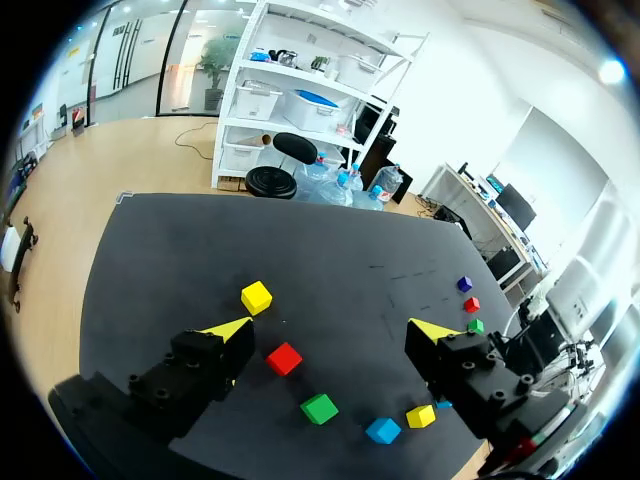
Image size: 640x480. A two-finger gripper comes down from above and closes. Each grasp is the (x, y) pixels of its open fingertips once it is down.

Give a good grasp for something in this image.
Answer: [[268, 346], [295, 375]]

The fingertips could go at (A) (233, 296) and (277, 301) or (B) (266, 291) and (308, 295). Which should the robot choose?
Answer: A

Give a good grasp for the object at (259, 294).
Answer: [[228, 301], [280, 299]]

